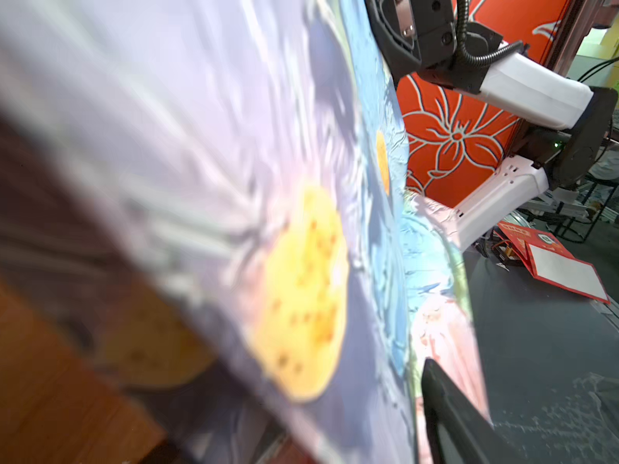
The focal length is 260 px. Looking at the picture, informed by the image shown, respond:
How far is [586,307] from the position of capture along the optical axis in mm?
534

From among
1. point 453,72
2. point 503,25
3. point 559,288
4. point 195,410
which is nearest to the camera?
point 195,410

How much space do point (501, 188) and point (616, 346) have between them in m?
0.401

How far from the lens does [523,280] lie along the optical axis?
1.970ft

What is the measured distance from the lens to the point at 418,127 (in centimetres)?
63.9

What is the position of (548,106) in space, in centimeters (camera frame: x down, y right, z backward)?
(-15.3, 31.2, -30.5)

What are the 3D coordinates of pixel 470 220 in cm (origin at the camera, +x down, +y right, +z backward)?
(-1.8, 26.9, -41.0)

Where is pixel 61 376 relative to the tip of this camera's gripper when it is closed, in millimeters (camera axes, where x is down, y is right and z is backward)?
(126, -327, -278)

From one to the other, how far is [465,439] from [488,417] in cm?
40.3

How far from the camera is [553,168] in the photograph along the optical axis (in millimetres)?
355

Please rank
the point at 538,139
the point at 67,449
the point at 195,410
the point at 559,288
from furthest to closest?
1. the point at 559,288
2. the point at 538,139
3. the point at 67,449
4. the point at 195,410

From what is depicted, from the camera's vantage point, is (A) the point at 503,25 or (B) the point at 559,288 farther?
(B) the point at 559,288

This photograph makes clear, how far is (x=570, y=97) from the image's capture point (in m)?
0.303

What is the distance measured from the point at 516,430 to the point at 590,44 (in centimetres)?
71.7

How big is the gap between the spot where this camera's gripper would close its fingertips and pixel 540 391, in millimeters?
489

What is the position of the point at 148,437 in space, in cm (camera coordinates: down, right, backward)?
(21.9, -18.1, -32.2)

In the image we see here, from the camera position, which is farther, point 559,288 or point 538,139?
point 559,288

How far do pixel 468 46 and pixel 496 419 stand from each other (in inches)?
17.81

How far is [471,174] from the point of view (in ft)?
2.157

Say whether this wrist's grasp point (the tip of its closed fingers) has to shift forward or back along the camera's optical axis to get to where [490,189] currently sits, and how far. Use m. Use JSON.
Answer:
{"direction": "forward", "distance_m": 0.304}

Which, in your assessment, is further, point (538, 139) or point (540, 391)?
point (540, 391)

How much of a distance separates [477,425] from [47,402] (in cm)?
47.8

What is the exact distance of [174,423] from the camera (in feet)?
0.225

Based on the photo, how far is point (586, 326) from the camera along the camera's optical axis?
1.616 feet

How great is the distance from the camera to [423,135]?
643mm

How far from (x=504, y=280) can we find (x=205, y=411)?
0.728 meters

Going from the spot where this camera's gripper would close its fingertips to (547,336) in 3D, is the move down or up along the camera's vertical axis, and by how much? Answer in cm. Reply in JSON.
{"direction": "down", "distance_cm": 14.3}
